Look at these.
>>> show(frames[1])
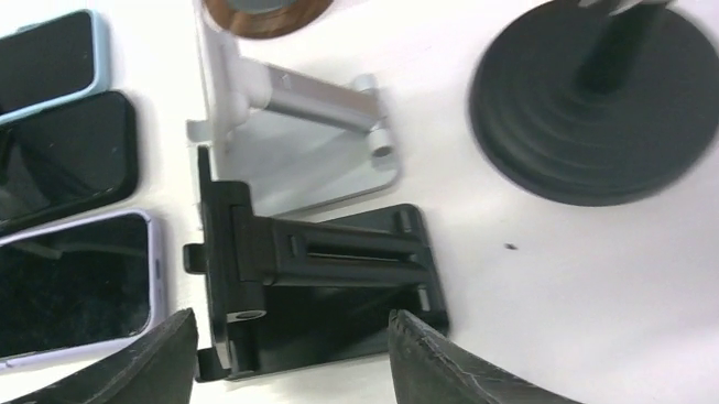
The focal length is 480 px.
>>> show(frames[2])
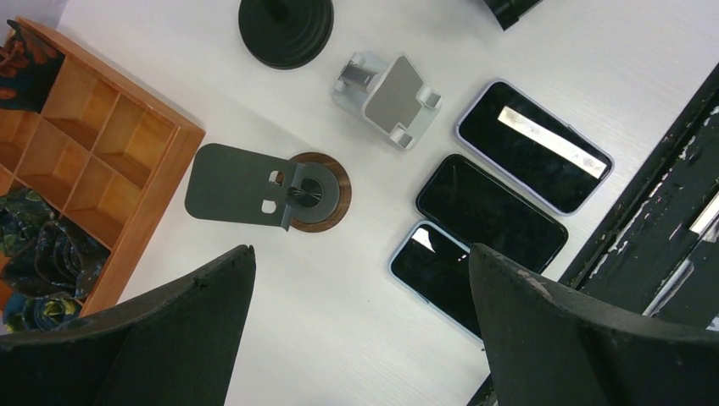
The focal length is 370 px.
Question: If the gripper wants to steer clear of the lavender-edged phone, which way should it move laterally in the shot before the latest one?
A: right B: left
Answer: A

